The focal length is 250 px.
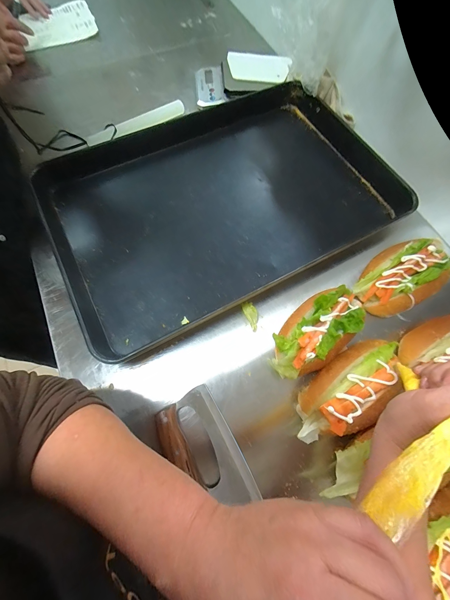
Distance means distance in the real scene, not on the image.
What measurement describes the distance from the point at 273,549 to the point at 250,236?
0.414 metres

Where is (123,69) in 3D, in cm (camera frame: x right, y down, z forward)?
(-26.7, -60.8, 66.7)

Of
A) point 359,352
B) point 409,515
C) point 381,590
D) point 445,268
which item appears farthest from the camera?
point 445,268

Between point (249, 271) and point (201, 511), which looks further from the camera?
point (249, 271)

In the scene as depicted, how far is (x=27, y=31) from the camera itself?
604 millimetres

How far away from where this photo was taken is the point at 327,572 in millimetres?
126

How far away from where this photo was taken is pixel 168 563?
0.158 m

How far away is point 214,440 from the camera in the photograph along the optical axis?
34.3 cm

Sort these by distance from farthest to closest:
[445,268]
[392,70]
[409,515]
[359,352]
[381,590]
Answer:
[392,70], [445,268], [359,352], [409,515], [381,590]

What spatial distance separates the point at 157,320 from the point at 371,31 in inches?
25.24

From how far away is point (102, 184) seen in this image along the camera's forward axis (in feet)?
1.641

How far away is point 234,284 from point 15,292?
392 mm

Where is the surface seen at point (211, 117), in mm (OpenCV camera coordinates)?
(-29, -388, 538)

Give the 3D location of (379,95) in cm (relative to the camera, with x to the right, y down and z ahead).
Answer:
(29.9, -39.4, 48.8)

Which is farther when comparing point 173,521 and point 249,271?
point 249,271

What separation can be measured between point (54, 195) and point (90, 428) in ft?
1.486

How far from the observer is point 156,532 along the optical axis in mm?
167

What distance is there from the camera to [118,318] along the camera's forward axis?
402 millimetres

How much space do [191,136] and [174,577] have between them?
65.0 centimetres

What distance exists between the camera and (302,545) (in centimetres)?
13.6

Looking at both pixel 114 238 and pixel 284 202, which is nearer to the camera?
pixel 114 238

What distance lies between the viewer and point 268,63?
629 millimetres

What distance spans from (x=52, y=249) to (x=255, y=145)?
1.512ft
